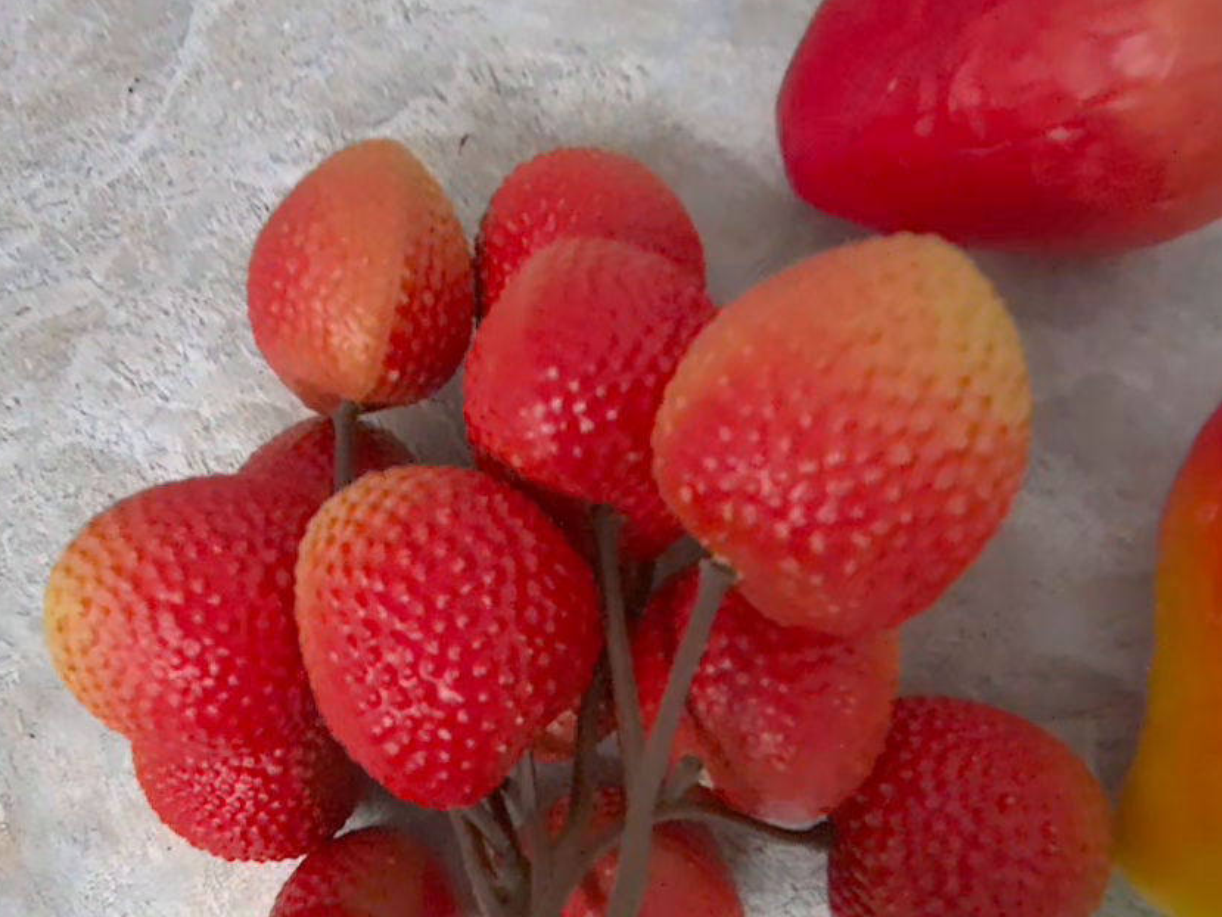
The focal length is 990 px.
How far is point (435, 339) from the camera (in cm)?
15.0
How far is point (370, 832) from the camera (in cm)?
16.9
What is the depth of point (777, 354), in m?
0.109
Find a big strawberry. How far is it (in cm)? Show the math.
Pixel: (444, 596)
Edge pixels: (316, 514), (546, 726)
Apparent size = sqrt((546 - 316)^2 + (726 - 514)^2) = 313 px
True size: about 3.8 cm
Depth = focal length * true size / apparent size = 990 * 3.8 / 313 = 12.0 cm
